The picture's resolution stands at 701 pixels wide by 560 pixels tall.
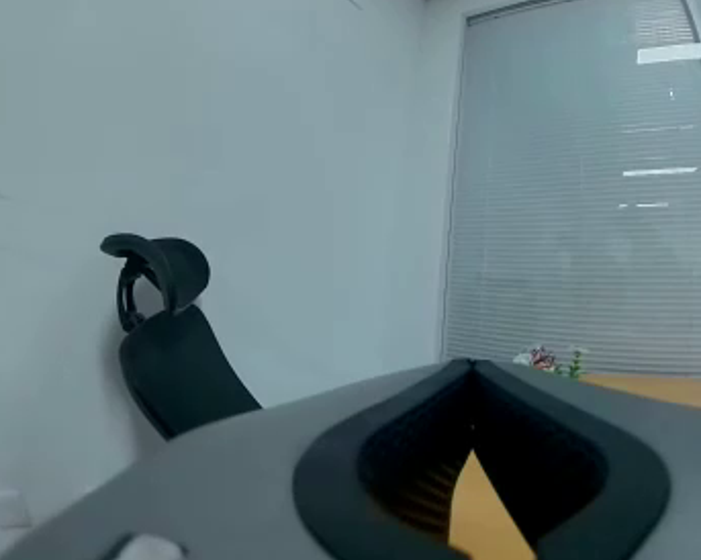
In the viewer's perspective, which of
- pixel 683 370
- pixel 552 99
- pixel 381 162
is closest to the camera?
pixel 683 370

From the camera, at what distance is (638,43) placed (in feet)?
1.881

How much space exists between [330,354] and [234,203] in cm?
60.4

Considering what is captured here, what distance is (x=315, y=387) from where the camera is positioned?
3.707 ft

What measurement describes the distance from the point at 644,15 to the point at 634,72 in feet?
1.002

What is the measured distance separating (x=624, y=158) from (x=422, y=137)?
0.847 metres

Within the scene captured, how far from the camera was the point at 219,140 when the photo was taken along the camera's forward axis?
819 millimetres

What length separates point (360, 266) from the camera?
1231 millimetres

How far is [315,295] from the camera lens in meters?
1.101

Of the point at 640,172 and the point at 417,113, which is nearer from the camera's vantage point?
the point at 640,172

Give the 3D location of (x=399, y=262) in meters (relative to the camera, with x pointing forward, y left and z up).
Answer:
(1.305, -0.202, 0.071)

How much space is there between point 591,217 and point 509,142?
17.34 inches

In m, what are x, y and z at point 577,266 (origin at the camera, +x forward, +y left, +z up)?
(0.825, -0.727, 0.019)

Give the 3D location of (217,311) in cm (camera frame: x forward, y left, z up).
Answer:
(89.4, 36.6, -9.1)

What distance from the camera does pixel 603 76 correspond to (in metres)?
0.694

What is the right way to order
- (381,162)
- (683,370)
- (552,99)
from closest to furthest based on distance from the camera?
(683,370) < (552,99) < (381,162)

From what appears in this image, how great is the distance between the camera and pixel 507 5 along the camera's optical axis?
0.923 m

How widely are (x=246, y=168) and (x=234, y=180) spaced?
52 millimetres

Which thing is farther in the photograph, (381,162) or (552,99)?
(381,162)

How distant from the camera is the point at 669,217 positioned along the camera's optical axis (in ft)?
1.947

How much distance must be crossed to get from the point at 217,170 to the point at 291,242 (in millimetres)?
307

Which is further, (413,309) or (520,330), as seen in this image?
(413,309)

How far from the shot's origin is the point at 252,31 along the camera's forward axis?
792 mm
